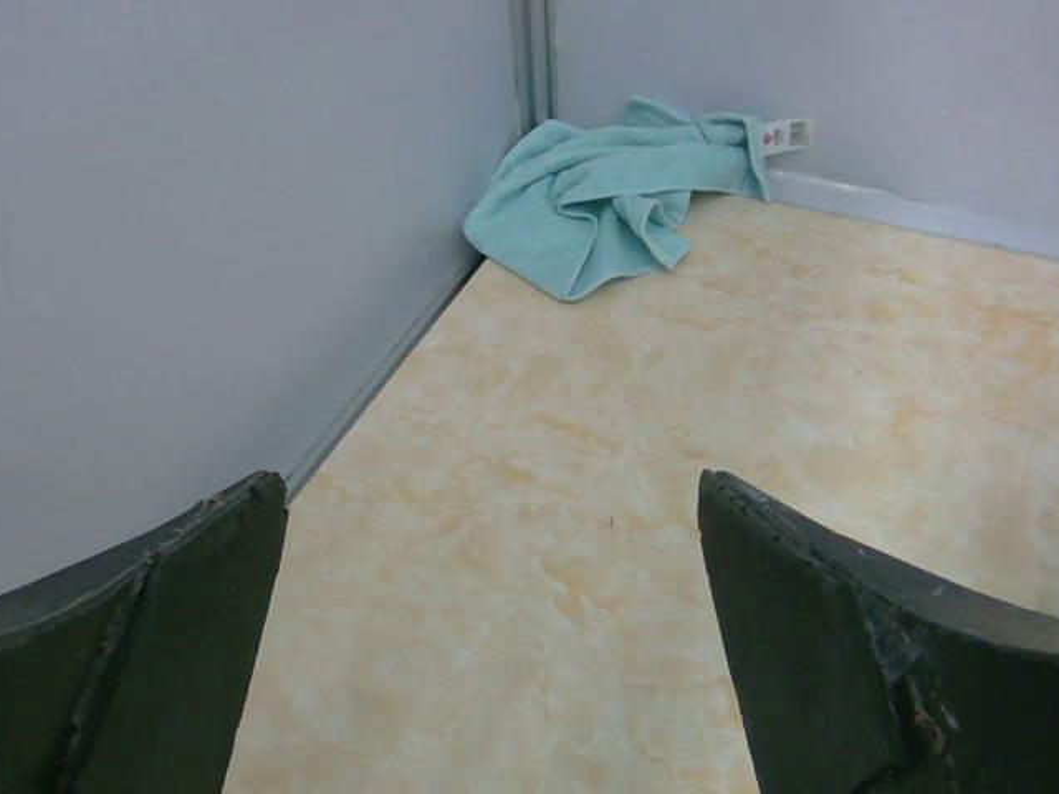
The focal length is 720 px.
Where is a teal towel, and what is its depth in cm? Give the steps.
Pixel: (573, 222)
Edges: (471, 241), (760, 143)
Apparent span = √((760 - 471)² + (241 - 143)²) = 305 px
True span ≈ 27.9 cm
Depth = focal length · true span / apparent span = 720 · 27.9 / 305 = 65.9 cm
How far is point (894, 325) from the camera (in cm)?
55.6
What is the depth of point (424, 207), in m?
0.626
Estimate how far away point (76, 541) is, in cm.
41.0
